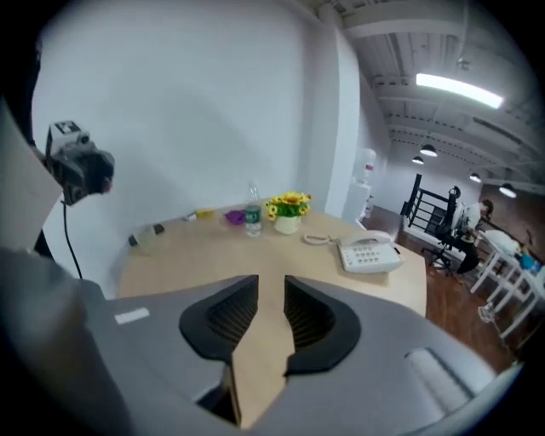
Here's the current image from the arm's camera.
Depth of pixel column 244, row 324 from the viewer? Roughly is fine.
about 8 cm
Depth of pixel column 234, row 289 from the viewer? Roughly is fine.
about 8 cm
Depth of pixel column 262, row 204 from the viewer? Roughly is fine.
about 86 cm
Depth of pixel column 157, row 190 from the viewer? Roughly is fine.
about 50 cm
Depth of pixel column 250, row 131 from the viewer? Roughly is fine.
about 70 cm
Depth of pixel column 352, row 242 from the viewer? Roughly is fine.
about 42 cm
